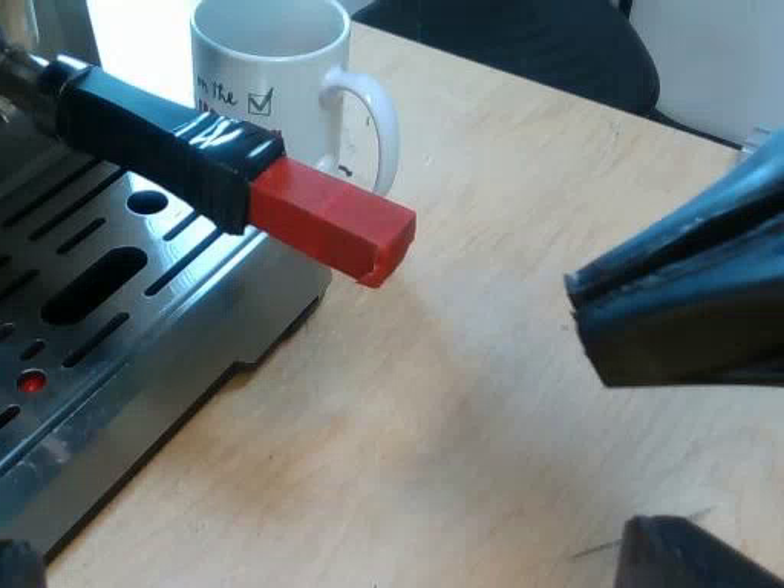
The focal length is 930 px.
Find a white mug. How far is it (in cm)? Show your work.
Location: (285, 80)
Endpoints: (196, 97), (388, 97)
Size in the image = 388 − 196 = 192 px
Actual size ≈ 10.0 cm
Depth = focal length × actual size / size in the image = 930 × 10.0 / 192 = 48.4 cm
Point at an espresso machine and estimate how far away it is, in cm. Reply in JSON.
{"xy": [26, 307], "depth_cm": 37.6}
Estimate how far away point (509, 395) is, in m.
0.435
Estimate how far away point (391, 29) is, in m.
1.009
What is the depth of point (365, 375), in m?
0.438
